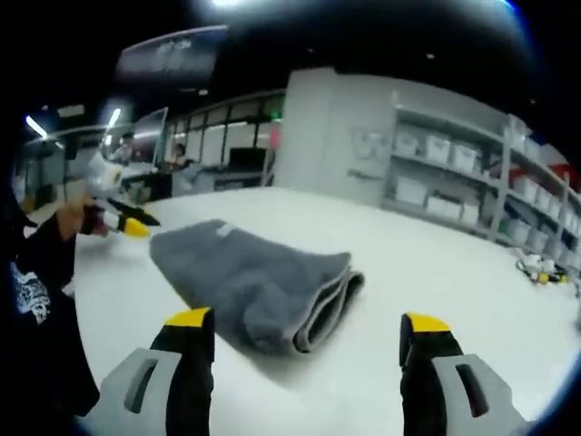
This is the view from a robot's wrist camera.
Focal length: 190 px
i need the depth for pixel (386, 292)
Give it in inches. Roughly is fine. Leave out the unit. 11
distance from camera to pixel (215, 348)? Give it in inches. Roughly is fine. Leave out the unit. 6
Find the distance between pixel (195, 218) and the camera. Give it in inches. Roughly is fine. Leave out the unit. 19
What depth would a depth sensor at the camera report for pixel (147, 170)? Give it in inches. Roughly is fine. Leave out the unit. 21
